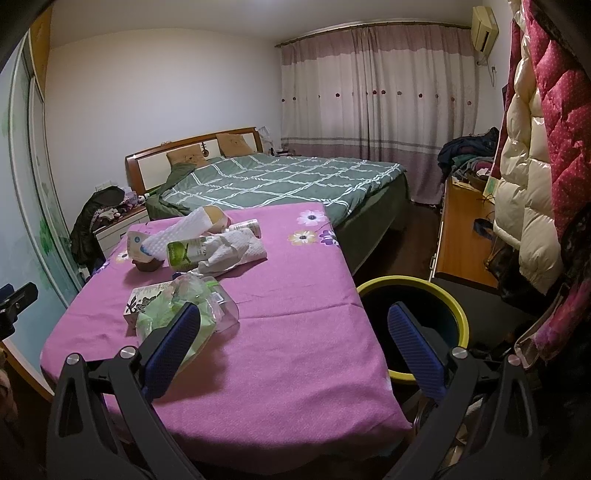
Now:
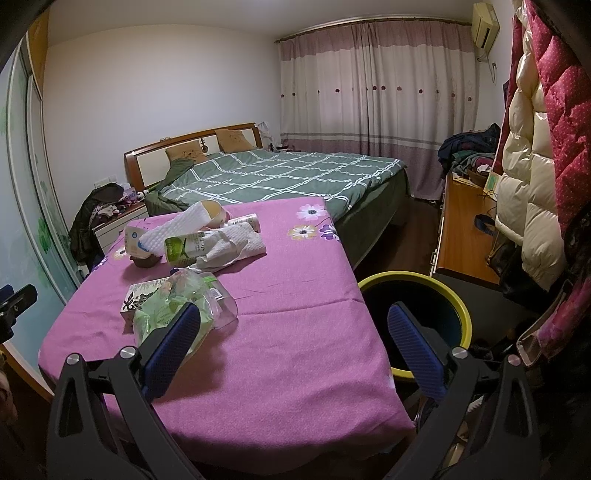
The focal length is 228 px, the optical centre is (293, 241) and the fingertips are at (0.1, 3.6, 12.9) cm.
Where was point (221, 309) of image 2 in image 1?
[223, 313]
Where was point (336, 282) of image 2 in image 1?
[335, 287]
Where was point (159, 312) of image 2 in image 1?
[162, 315]
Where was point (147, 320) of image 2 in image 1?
[151, 323]
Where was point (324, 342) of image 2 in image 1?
[324, 345]
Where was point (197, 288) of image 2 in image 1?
[200, 293]
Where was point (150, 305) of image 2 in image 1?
[154, 308]
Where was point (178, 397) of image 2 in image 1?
[181, 398]
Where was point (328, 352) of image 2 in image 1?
[327, 355]
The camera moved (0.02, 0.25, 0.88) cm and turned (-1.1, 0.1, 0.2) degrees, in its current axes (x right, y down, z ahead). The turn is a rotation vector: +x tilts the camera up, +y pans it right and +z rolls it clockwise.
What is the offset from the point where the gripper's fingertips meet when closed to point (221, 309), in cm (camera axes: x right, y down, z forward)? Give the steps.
Match in image 1: (223, 313)
Lens distortion: small
With the camera's turn undone = (223, 313) rotated by (1.1, -0.1, -0.2) degrees = (223, 308)
Parallax in x = 223 - 221 = 2 px, too small to triangulate
Depth ≈ 26.3 cm
Right of the camera ≈ -8.9 cm
Down from the camera ≈ 8.6 cm
From the fingertips = (right, down, depth) - fingertips = (-8.9, 8.6, 26.3) - (0.1, 3.6, 12.9) = (-9.0, 5.0, 13.4) cm
Would the fingertips close on that exact spot? no
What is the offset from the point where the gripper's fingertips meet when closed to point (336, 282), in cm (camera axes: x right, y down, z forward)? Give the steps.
Match in image 1: (335, 287)
Lens distortion: small
With the camera's turn undone = (335, 287) rotated by (1.1, -0.1, -0.2) degrees = (335, 282)
Parallax in x = 335 - 336 = -1 px, too small to triangulate
Depth ≈ 34.5 cm
Right of the camera ≈ 6.7 cm
Down from the camera ≈ 6.5 cm
From the fingertips = (right, down, depth) - fingertips = (6.7, 6.5, 34.5) - (0.1, 3.6, 12.9) = (6.6, 2.9, 21.6) cm
Would the fingertips close on that exact spot? no
